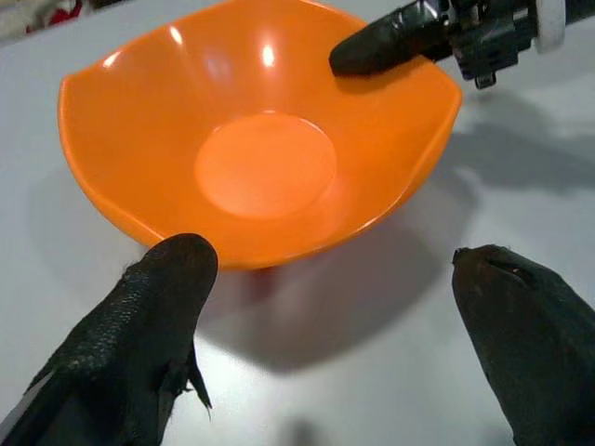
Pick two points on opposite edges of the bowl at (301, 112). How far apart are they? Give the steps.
Physical span ≈ 17.5 cm
Edges: (93, 203), (424, 59)
Apparent span = sqrt((424 - 93)^2 + (203 - 59)^2) = 361 px
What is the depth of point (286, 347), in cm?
17.9
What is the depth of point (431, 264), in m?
0.20
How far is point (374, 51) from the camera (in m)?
0.20
